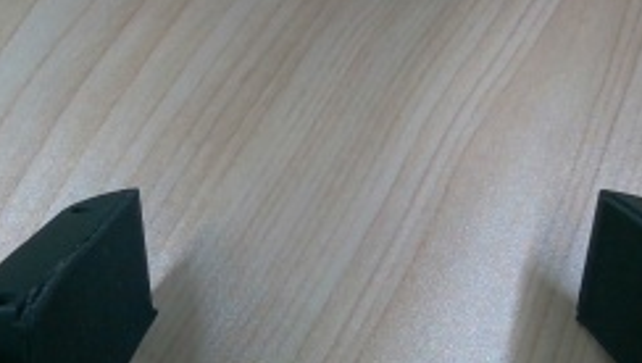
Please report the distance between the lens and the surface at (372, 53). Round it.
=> Depth: 13 cm.
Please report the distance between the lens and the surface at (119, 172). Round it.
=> Depth: 11 cm.
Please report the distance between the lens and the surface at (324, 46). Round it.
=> Depth: 13 cm.
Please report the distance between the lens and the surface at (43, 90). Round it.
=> Depth: 12 cm.
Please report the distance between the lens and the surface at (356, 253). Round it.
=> Depth: 11 cm.
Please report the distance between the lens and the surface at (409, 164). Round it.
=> Depth: 12 cm.
